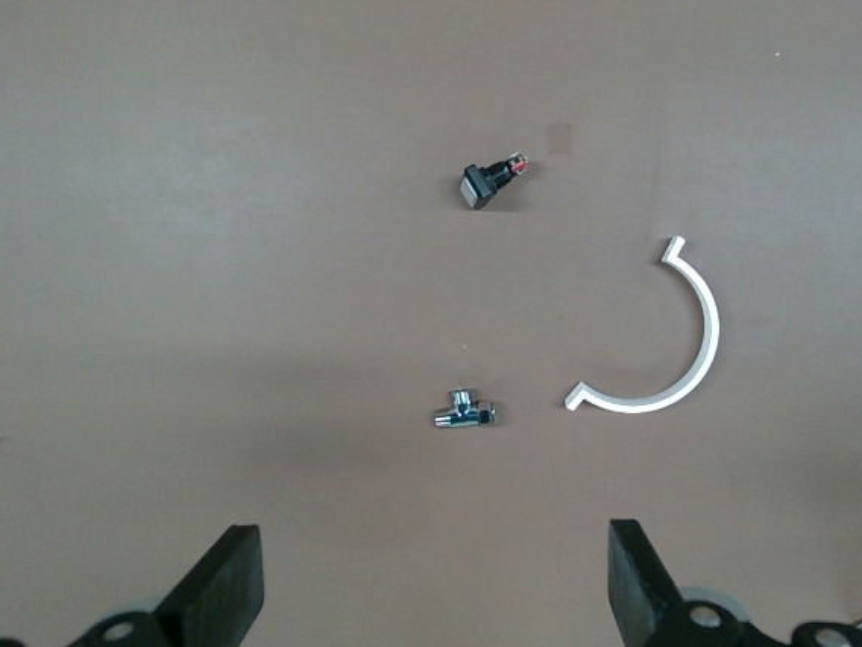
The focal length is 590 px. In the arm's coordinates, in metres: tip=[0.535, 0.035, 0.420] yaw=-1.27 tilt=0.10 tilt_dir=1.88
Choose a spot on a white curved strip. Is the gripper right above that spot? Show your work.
White curved strip: pixel (680, 389)
Where the gripper would land: (507, 337)
Gap right in the image ≈ 0.165 m
Gap up in the image ≈ -0.050 m
Image right, in the arm's axes = (cos(yaw), sin(yaw)) = (cos(-1.27), sin(-1.27)) = (0.296, -0.955)
Image up, in the arm's axes = (-sin(yaw), cos(yaw)) = (0.955, 0.296)
Move = gap right × image right + gap up × image up = 0.165 × (0.296, -0.955) + (-0.050) × (0.955, 0.296) = (0.001, -0.172) m
Target = tip + move = (0.535, 0.035) + (0.001, -0.172) = (0.536, -0.137) m
Length of the move = √(0.001² + (-0.172)²) = 0.172 m
Lined up (within 0.02 m)? 0.172 ≥ 0.02, so no
